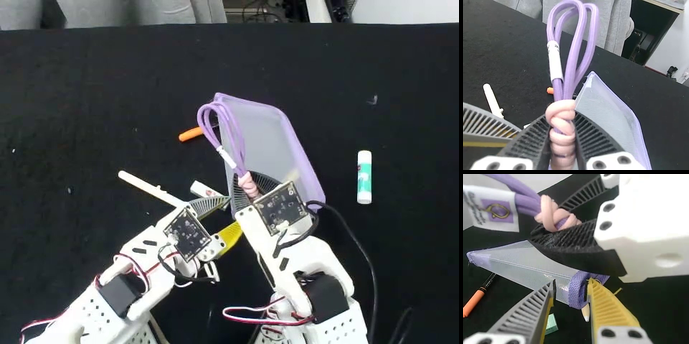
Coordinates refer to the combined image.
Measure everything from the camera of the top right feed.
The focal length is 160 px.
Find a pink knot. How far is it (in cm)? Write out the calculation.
Location: (560, 120)
Edges: (549, 134), (575, 134)
Size in the image = 575 - 549 = 26 px
True size ≈ 1.6 cm
Distance = focal length * true size / size in the image = 160 * 1.6 / 26 = 9.8 cm
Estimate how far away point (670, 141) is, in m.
0.282
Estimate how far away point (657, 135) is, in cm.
28.4
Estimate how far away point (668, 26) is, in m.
1.355
